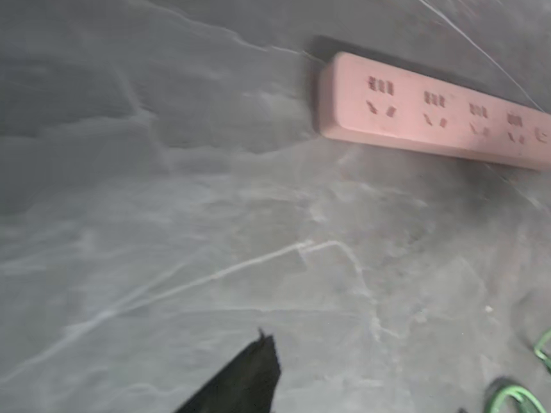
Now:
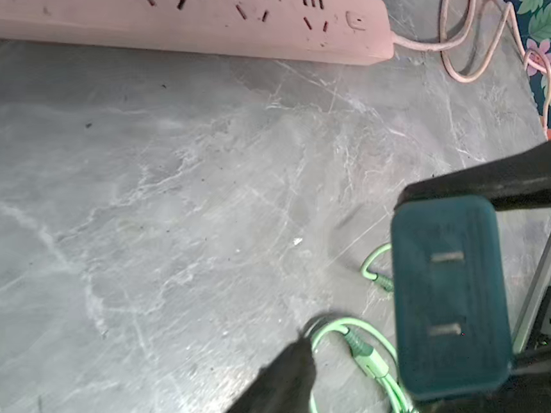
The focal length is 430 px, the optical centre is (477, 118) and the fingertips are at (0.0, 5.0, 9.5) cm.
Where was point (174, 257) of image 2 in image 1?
[416, 300]
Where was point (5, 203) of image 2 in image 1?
[344, 243]
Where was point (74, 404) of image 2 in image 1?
[360, 390]
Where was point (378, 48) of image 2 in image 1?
out of view
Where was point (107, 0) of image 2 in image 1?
[410, 122]
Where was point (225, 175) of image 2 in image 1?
[448, 245]
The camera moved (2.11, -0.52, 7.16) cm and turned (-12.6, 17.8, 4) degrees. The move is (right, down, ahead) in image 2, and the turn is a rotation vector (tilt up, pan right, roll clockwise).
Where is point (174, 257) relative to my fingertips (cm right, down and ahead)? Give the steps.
Match in image 1: (416, 300)
Lens distortion: small
With the camera's turn undone = (416, 300) rotated by (12.6, -17.8, -4) degrees = (288, 216)
Shift in x = 288 - 174 = 114 px
Pixels from centre = 288 - 477 = -189 px
Depth = (focal length * move right - pixels from centre * move ahead) / shift = (430 * 2.11 - (-189) * 7.16) / 114 = (907.3 - (-1353.24)) / 114 = 2260.54 / 114 = 19.8 cm
Right of the camera ≈ -13.9 cm
Down from the camera ≈ 6.0 cm
From the fingertips = (right, down, depth) - fingertips = (-13.9, 6.0, 19.8) - (0.0, 5.0, 9.5) = (-13.9, 1.0, 10.3) cm
Between the fingers? no
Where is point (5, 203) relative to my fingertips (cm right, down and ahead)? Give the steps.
Match in image 1: (344, 243)
Lens distortion: small
With the camera's turn undone = (344, 243) rotated by (12.6, -17.8, -4) degrees = (194, 171)
Shift in x = 194 - 5 = 189 px
Pixels from centre = 194 - 477 = -283 px
Depth = (focal length * move right - pixels from centre * move ahead) / shift = (430 * 2.11 - (-283) * 7.16) / 189 = (907.3 - (-2026.28)) / 189 = 2933.58 / 189 = 15.5 cm
Right of the camera ≈ -17.1 cm
Down from the camera ≈ 2.9 cm
From the fingertips = (right, down, depth) - fingertips = (-17.1, 2.9, 15.5) - (0.0, 5.0, 9.5) = (-17.1, -2.1, 6.0) cm
Between the fingers? no
